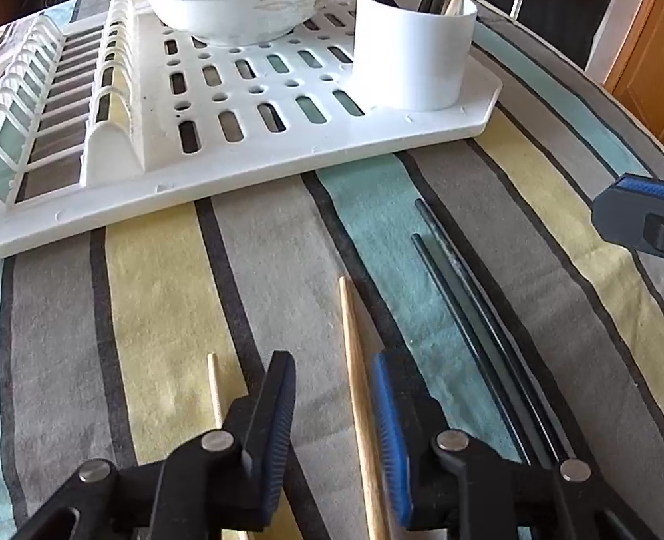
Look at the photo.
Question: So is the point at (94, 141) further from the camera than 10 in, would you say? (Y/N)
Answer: N

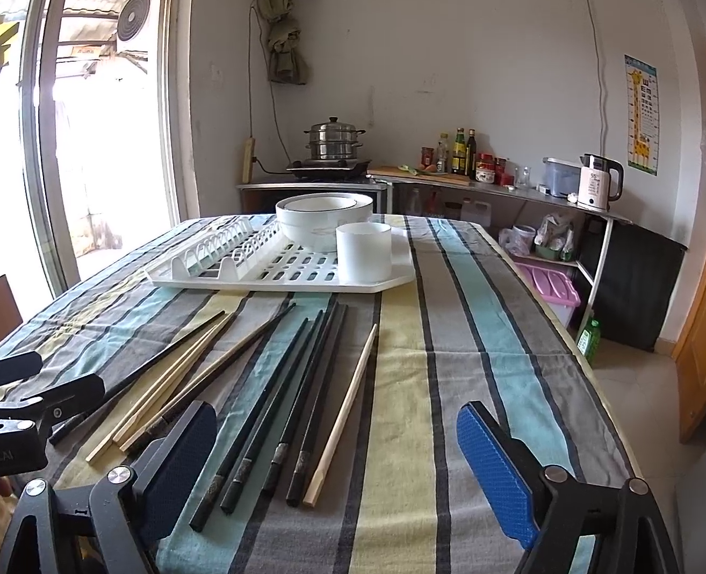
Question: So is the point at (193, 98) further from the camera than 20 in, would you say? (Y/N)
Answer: Y

